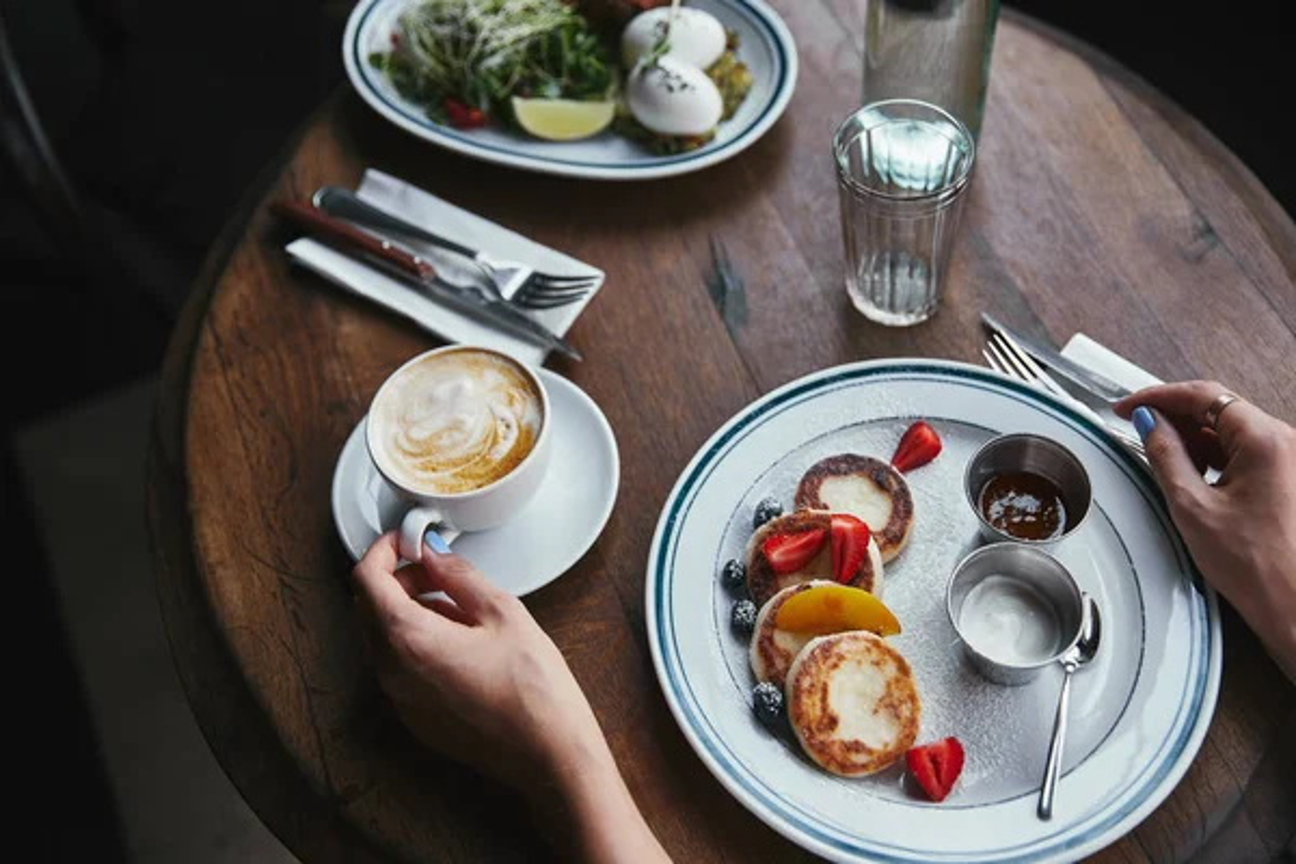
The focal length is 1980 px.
1. Hey, how wide's the white saucer?
148 millimeters.
2. Give me the depth of the silver spoon.
923 millimeters.
3. How distant is the knife @ (x=422, y=275) from the fork @ (x=489, y=266)?
38 millimeters.
4. What size is the silver spoon along its longest edge?
107 millimeters.
5. Find the true width of the cappuccino cup @ (x=459, y=441).
94 millimeters.
